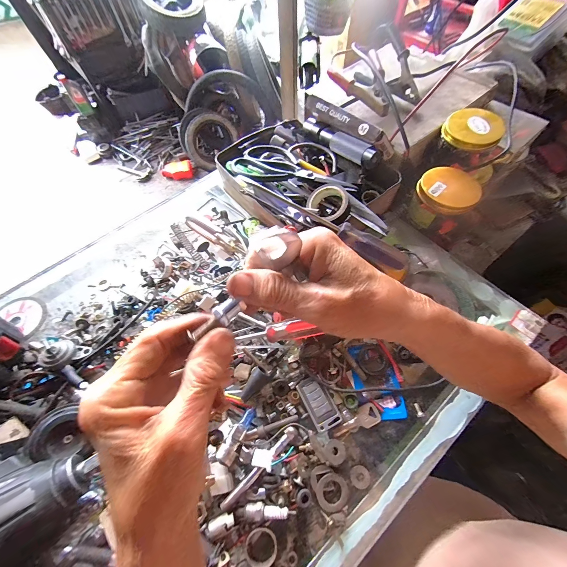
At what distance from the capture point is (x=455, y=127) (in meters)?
0.396

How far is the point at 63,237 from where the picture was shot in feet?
5.769

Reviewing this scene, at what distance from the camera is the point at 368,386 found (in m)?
0.314

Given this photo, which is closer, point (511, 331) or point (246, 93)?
point (511, 331)

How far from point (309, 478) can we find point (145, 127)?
2.666 meters

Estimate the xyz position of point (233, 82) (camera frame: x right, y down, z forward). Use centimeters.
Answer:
(-37.8, -153.6, 197.9)

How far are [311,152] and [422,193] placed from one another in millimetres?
185

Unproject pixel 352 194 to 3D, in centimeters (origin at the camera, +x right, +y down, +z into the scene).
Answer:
(9.6, -12.4, 36.2)

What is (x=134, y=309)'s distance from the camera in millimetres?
366

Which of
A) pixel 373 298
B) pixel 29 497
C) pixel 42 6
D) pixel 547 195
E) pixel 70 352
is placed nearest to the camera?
pixel 373 298

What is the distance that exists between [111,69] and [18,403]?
253.6 cm

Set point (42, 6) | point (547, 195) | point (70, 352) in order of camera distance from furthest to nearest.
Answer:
point (42, 6), point (547, 195), point (70, 352)

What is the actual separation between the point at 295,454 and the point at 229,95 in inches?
97.26

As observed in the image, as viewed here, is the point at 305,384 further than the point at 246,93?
No

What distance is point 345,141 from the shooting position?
0.390 metres

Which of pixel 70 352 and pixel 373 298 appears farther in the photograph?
pixel 70 352

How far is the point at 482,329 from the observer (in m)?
0.214

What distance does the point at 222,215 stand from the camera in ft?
1.392

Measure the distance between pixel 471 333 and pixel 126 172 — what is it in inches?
94.81

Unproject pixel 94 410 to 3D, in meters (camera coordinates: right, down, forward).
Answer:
(-0.095, 0.064, 0.130)

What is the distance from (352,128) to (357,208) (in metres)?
0.121

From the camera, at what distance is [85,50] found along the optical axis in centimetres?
179.6

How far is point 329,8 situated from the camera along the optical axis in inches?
66.93
